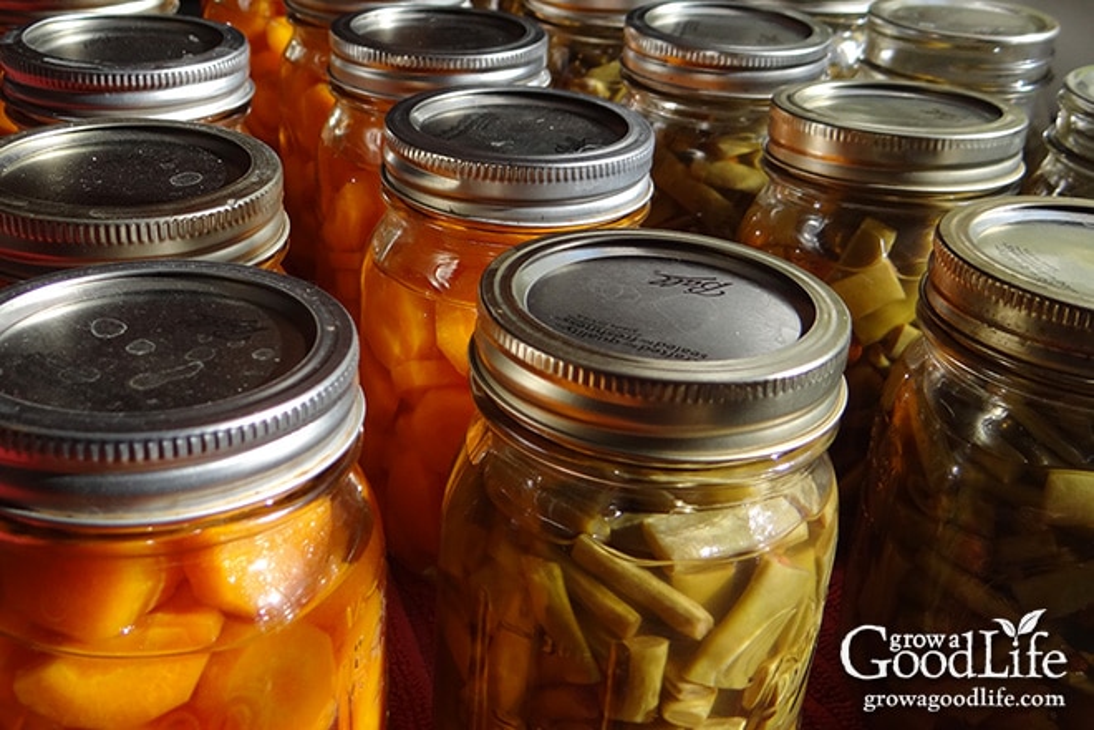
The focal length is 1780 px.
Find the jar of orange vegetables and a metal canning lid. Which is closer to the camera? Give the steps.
Jar of orange vegetables: pixel (445, 253), depth ≈ 44.9 cm
Metal canning lid: pixel (660, 345), depth ≈ 36.4 cm
Compare the depths: 36.4 < 44.9
Closer: metal canning lid
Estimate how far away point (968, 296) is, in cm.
39.3
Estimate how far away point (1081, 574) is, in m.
0.390
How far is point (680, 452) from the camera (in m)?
0.350
